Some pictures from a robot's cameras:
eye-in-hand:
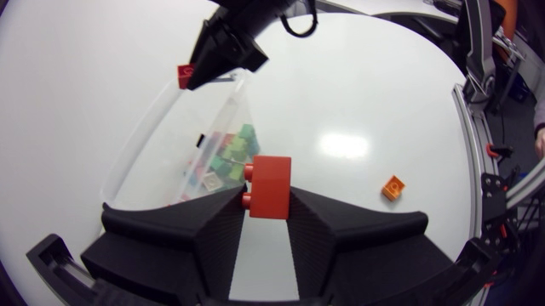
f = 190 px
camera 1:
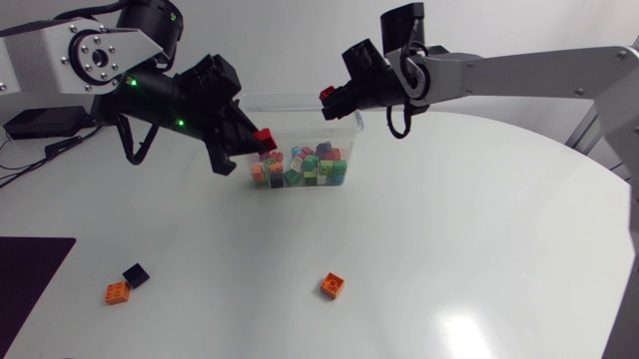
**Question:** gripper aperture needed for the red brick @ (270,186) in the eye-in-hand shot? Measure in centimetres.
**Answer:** 2.1 cm

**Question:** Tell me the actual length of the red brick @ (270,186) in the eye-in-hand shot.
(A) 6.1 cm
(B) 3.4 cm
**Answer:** (B) 3.4 cm

